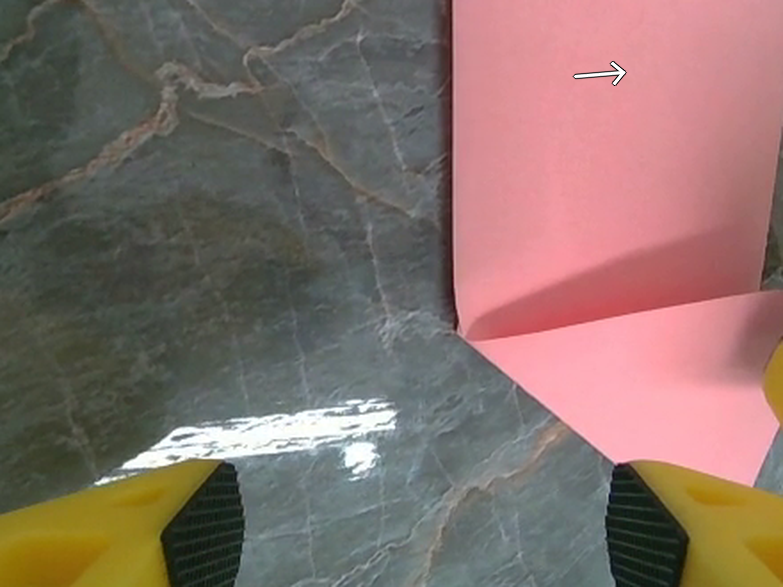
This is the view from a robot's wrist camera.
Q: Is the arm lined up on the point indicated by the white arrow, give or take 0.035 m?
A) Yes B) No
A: B) No
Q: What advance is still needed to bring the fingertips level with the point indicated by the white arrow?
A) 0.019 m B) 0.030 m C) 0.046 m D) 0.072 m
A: D) 0.072 m
